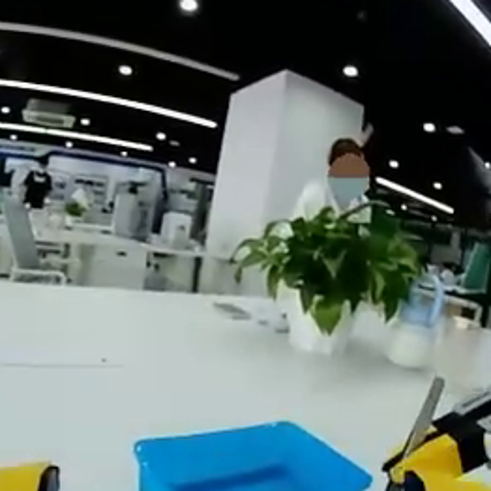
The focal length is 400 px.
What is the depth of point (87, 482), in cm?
30.4
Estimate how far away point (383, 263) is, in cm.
73.2
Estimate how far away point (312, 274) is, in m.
0.764
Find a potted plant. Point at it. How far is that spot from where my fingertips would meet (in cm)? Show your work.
Where the fingertips would meet: pixel (246, 464), depth ≈ 11.6 cm
Potted plant: pixel (336, 261), depth ≈ 69.9 cm
Ahead = object depth - fingertip depth = 69.9 - 11.6 = 58.3 cm
Right of the fingertips ≈ 18.0 cm
Down from the fingertips ≈ -9.2 cm
Distance = sqrt(ahead^2 + right^2 + down^2) = sqrt(58.3^2 + 18.0^2 + (-9.2)^2) = 61.7 cm
